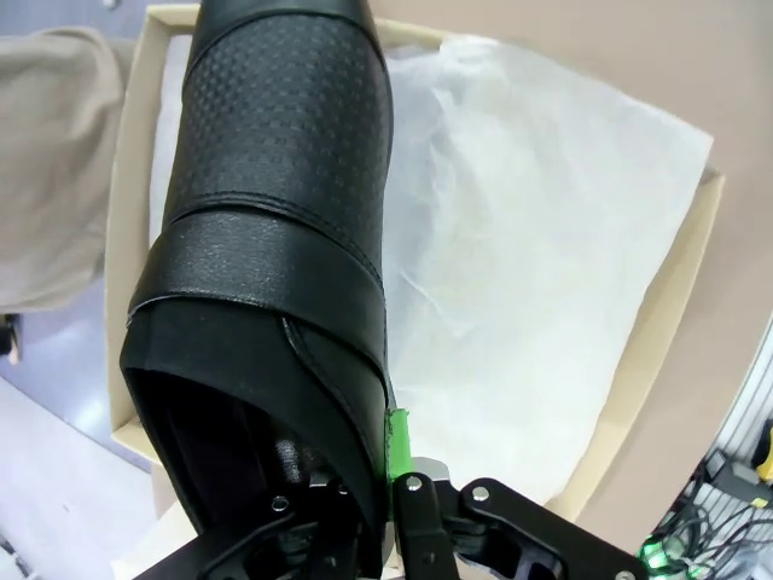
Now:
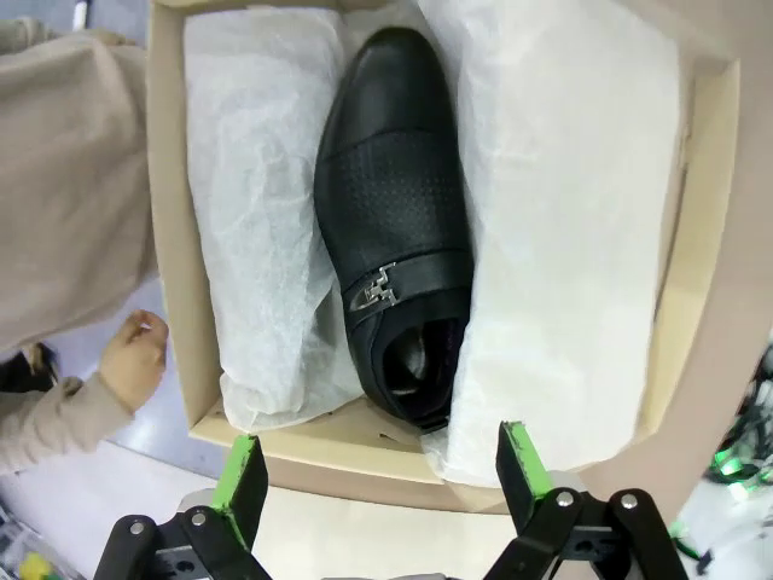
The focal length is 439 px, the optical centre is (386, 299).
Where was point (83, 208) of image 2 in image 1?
[54, 198]
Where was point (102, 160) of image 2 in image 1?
[80, 153]
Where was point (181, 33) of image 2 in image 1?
[166, 49]
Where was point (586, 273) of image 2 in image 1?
[515, 363]
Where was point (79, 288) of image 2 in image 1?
[39, 272]
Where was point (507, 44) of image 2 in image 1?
[463, 121]
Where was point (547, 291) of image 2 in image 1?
[467, 377]
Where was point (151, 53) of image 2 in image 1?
[125, 70]
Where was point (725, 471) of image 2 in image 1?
[652, 564]
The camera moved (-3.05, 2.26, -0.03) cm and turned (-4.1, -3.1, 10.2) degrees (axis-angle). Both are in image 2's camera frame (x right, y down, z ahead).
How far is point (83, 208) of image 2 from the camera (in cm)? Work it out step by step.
Same point in image 1: (54, 198)
Lens distortion: too large to triangulate
Depth: about 36.1 cm
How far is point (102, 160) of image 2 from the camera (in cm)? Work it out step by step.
Same point in image 1: (80, 153)
Lens distortion: too large to triangulate
Depth: about 36.5 cm
